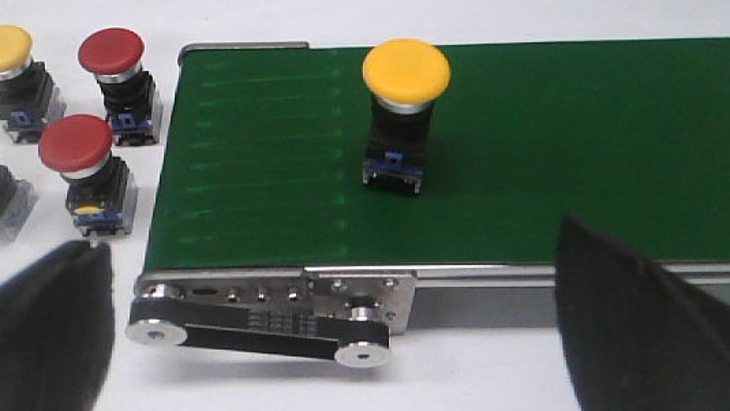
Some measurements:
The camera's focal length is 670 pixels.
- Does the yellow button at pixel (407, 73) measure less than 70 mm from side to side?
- Yes
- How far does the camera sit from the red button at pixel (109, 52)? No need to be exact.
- Estimated at 399 mm.
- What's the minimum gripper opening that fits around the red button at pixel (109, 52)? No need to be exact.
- It's about 37 mm across.
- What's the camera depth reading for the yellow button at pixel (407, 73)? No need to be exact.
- Estimated at 295 mm.
